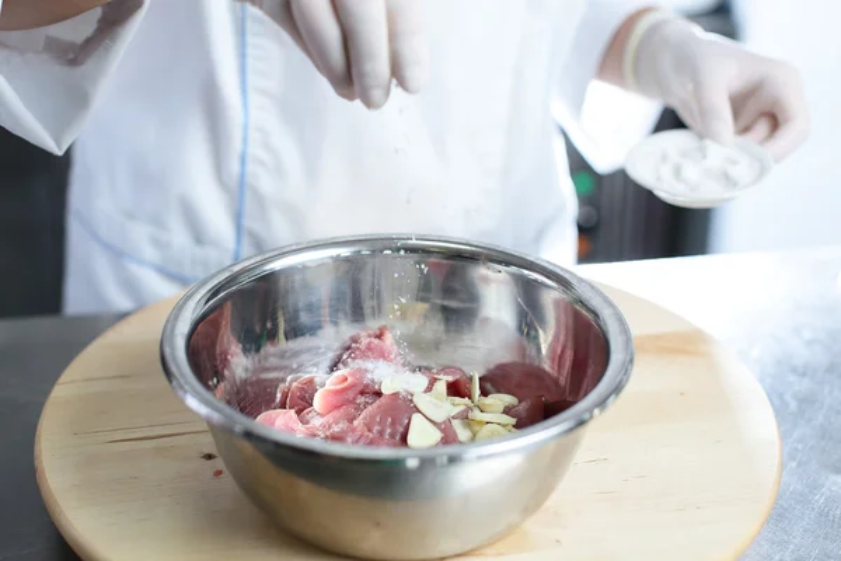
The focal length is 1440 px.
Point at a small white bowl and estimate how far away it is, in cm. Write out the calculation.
Pixel: (677, 150)
Edges: (625, 164), (770, 171)
Apparent size = √((770 − 625)² + (171 − 164)²) = 145 px
Real size ≈ 9.6 cm
Distance = focal length × real size ÷ apparent size = 1440 × 9.6 ÷ 145 = 95.3 cm
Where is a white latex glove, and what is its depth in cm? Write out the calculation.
Pixel: (719, 86)
Edges: (638, 44), (808, 131)
Apparent size = √((808 − 638)² + (131 − 44)²) = 191 px
Real size ≈ 13.5 cm
Distance = focal length × real size ÷ apparent size = 1440 × 13.5 ÷ 191 = 101.8 cm
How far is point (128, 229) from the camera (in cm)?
99.3
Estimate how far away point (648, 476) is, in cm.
76.4
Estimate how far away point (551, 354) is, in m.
0.822
